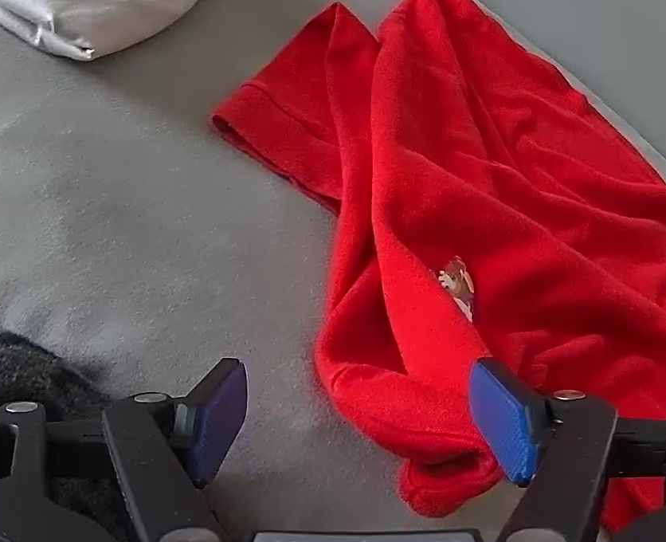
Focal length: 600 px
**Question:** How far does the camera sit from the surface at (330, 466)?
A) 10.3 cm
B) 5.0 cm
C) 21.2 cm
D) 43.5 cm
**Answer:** C

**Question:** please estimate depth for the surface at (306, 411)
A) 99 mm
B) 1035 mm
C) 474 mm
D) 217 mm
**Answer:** D

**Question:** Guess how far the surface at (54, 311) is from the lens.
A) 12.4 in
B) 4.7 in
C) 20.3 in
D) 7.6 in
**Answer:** D

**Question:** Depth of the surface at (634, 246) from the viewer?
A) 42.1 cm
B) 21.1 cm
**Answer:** A

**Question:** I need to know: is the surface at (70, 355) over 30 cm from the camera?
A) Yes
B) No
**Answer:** B

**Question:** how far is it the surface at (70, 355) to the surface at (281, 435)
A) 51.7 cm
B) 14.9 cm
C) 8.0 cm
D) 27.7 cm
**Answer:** C

